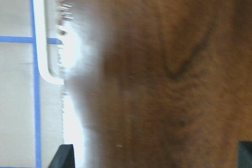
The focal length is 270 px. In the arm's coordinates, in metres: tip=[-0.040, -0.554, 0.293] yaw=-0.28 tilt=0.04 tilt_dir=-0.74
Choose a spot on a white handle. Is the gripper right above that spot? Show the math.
White handle: pixel (42, 0)
Going straight down, the gripper lands at: (143, 103)
Error right in the image ≈ -0.148 m
Error up in the image ≈ 0.108 m
Image right, in the arm's axes = (cos(yaw), sin(yaw)) = (cos(-0.28), sin(-0.28)) = (0.961, -0.276)
Image up, in the arm's axes = (-sin(yaw), cos(yaw)) = (0.276, 0.961)
Move = error right × image right + error up × image up = -0.148 × (0.961, -0.276) + 0.108 × (0.276, 0.961) = (-0.112, 0.145) m
Goal = tip + move = (-0.040, -0.554) + (-0.112, 0.145) = (-0.152, -0.409) m
Distance to move = √((-0.112)² + 0.145²) = 0.183 m
Lined up (within 0.02 m)? 0.183 ≥ 0.02, so no
